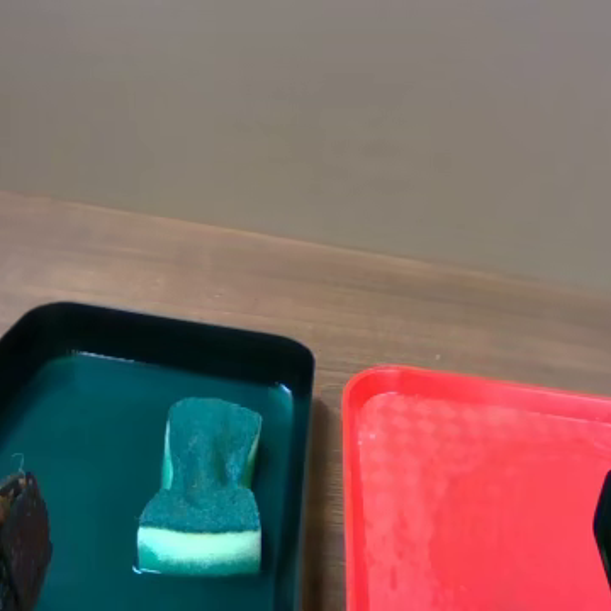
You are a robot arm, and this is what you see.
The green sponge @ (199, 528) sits 17.3 cm from the gripper's fingertips.
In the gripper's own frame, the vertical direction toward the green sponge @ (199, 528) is down.
